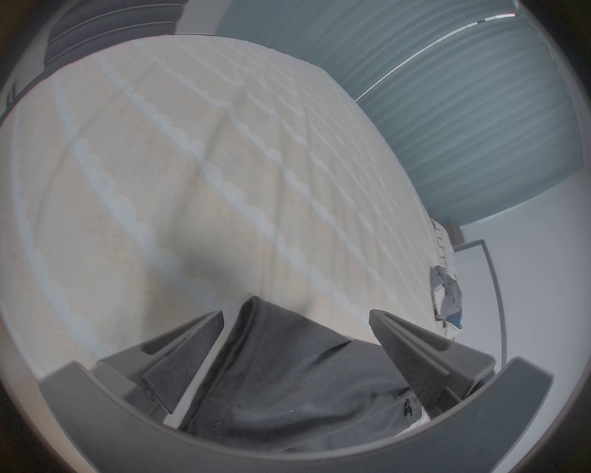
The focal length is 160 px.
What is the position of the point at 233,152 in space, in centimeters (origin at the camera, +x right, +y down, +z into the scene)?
(-6.4, -8.7, 14.7)

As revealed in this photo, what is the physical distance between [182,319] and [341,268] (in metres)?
0.175

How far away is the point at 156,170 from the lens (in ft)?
0.318

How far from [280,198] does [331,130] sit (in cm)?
28.5

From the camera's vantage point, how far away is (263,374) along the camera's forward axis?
9.7 centimetres

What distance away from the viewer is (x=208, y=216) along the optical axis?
11.7 centimetres

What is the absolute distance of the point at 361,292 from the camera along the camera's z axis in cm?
20.9

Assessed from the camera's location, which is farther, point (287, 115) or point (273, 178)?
point (287, 115)

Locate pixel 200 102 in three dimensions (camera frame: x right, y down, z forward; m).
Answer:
(-0.114, -0.162, 0.138)

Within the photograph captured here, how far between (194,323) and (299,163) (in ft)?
0.692

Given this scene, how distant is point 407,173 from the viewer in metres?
1.287

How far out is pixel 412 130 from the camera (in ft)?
3.299

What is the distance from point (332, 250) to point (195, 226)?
153 mm

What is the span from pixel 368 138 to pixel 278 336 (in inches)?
28.30

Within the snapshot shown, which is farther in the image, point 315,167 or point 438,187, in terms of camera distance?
point 438,187

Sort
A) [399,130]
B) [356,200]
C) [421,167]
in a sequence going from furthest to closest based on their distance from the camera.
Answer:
[421,167], [399,130], [356,200]

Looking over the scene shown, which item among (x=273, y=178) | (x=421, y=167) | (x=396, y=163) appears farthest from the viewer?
(x=421, y=167)

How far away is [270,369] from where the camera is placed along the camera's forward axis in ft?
0.331

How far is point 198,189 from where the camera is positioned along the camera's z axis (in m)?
0.116

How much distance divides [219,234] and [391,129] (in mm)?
1606

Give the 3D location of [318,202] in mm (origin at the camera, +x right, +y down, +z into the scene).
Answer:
(31, -45, 207)

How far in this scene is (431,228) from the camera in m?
0.966

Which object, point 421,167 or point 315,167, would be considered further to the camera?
point 421,167
